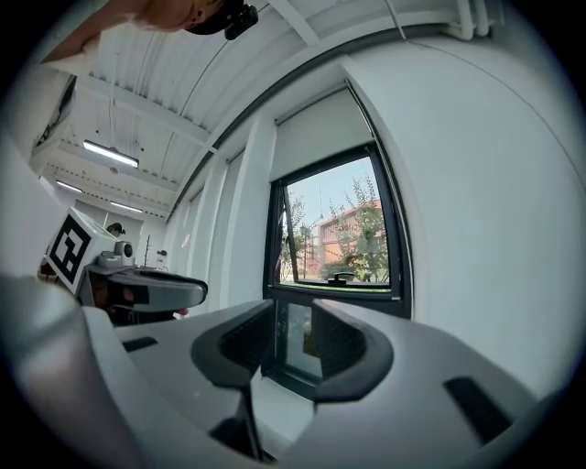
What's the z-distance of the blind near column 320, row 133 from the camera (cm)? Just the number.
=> 78.2
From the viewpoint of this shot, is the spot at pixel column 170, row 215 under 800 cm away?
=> yep
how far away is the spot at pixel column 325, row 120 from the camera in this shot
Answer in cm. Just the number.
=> 78.7
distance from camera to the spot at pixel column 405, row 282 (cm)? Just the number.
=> 39.2
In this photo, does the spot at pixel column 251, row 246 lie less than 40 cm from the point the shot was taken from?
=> nope
